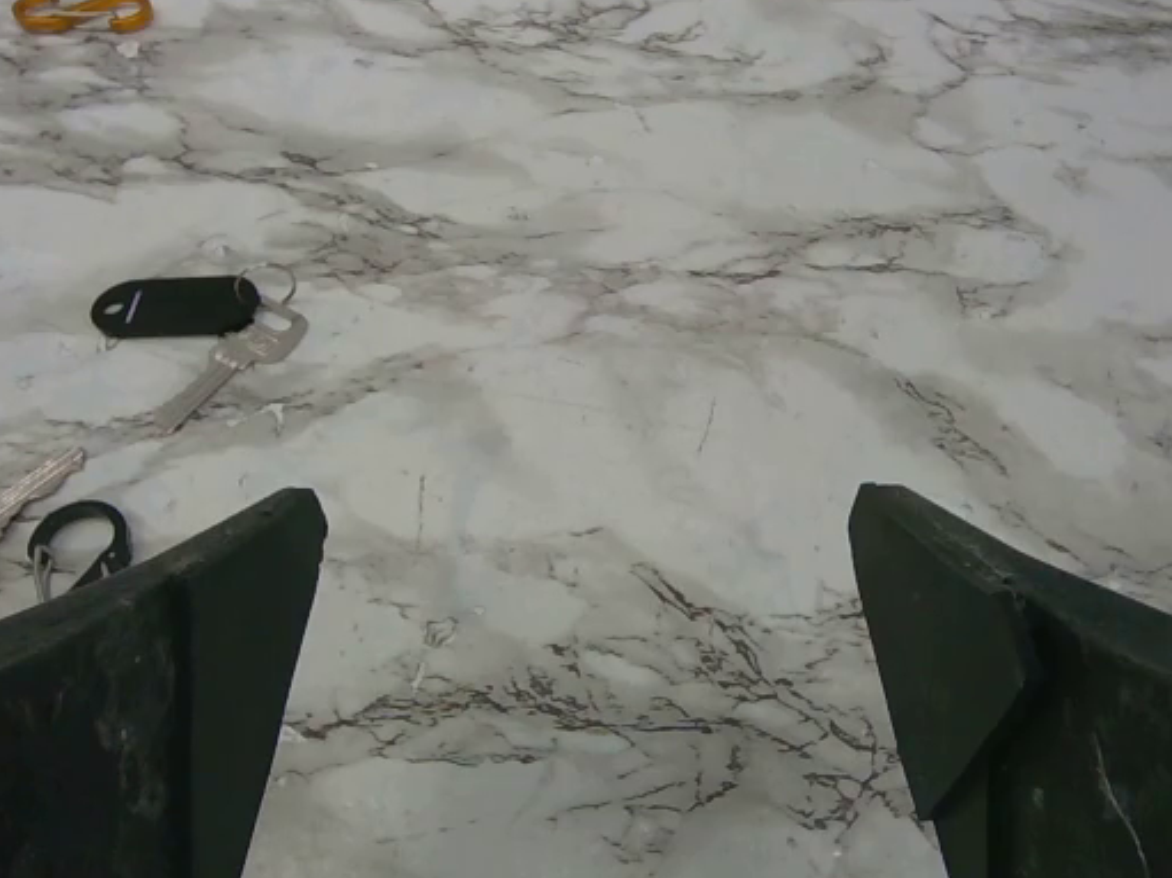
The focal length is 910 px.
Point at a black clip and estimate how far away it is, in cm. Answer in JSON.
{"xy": [49, 526], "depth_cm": 22.4}
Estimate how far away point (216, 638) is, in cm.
10.9
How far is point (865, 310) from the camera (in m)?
0.293
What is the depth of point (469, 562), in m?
0.230
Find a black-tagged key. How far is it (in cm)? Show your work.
Location: (166, 306)
Edges: (92, 309), (259, 304)
Span in pixels = sqrt((259 - 92)^2 + (309 - 304)^2) = 167 px
True span ≈ 5.0 cm
Distance from the camera = focal length * true span / span in pixels = 910 * 5.0 / 167 = 27.2 cm
